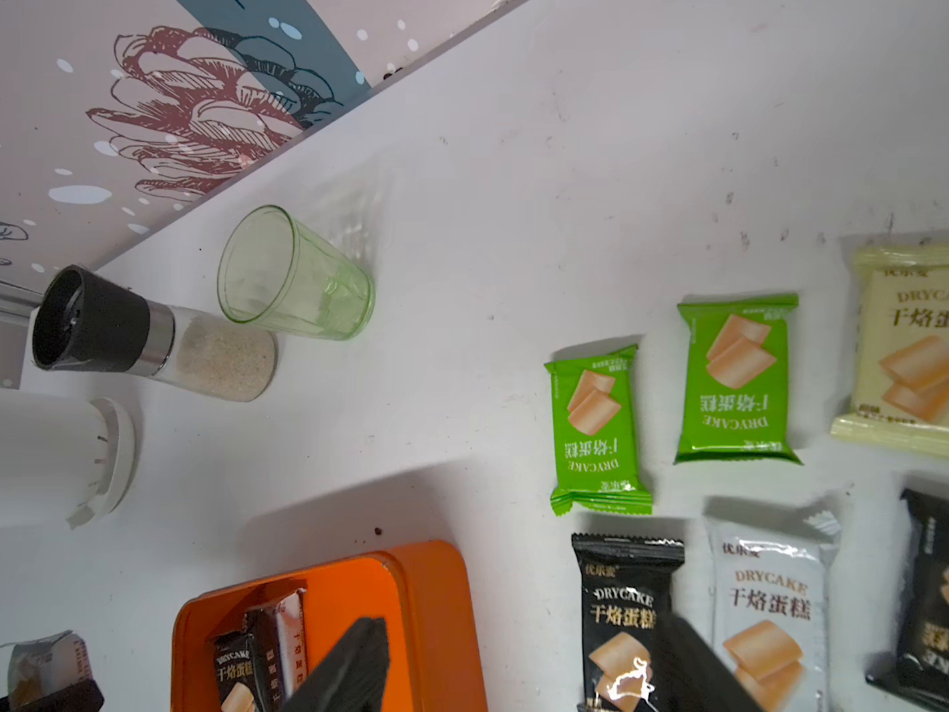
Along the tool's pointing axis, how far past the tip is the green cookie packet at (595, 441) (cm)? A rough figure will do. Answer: 14cm
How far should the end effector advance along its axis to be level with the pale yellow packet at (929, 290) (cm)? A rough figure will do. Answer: 12cm
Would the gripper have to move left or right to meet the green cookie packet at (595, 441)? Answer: right
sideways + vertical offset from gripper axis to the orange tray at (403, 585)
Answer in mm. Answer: 55mm to the left and 95mm down
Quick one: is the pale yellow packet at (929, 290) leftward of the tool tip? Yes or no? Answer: no
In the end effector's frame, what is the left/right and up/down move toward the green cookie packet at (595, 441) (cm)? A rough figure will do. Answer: 4cm to the right and 4cm down
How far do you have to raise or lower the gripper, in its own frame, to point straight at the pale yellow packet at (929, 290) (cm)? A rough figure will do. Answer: 4cm up
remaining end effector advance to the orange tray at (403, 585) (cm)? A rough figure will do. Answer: 9cm
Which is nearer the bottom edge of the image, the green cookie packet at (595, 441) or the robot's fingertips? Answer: the robot's fingertips
